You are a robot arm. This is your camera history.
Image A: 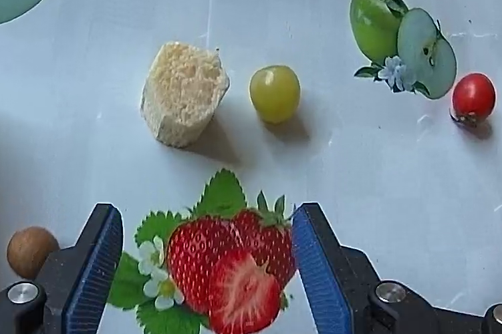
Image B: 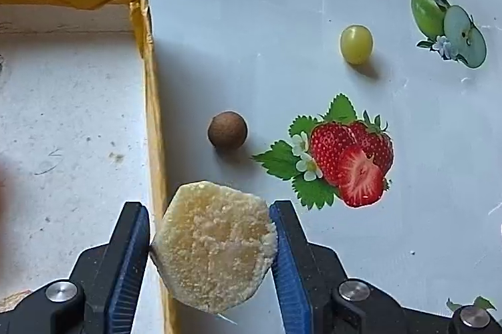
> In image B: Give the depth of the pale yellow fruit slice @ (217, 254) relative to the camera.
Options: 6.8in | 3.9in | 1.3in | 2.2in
3.9in
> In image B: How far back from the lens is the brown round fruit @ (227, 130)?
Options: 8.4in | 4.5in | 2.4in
8.4in
